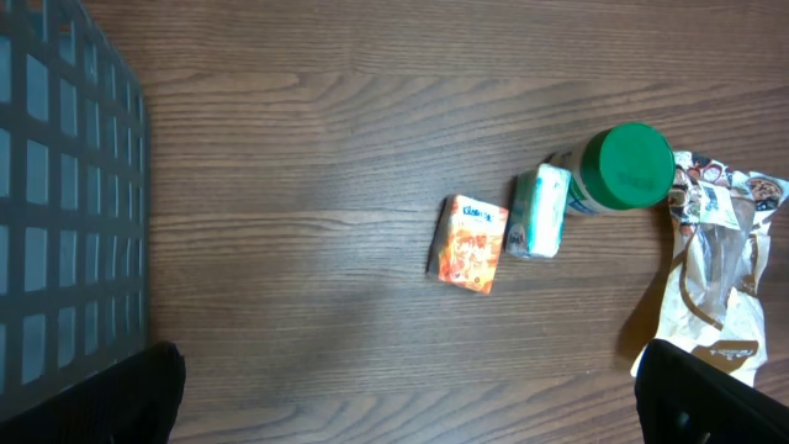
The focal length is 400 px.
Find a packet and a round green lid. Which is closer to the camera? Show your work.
Packet: at (470, 234), depth ≈ 33.6 cm
Round green lid: at (629, 156), depth ≈ 30.2 cm
Compare the depths: 30.2 < 33.6
Answer: round green lid
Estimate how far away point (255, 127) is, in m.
0.344
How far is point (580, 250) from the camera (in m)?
0.381
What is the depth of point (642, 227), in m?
0.393
